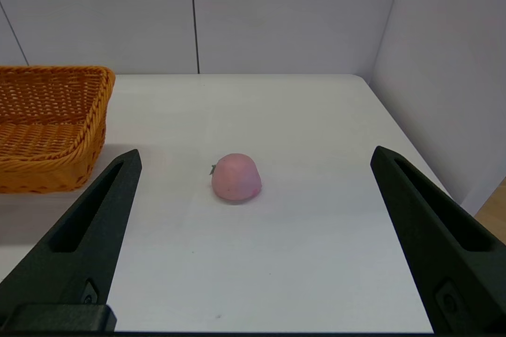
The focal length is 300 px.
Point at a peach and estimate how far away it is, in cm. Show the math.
Position in the image: (236, 178)
Opposite edges: (225, 156), (243, 202)
Size in pixels = √((243 − 225)² + (202 − 156)²) = 49 px
Physical size ≈ 6.1 cm
Distance = focal length × physical size ÷ size in pixels = 300 × 6.1 ÷ 49 = 37.3 cm
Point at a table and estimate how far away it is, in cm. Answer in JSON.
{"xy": [302, 262], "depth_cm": 31.3}
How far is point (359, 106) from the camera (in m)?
0.572
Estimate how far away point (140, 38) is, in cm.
65.5
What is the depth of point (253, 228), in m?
0.349
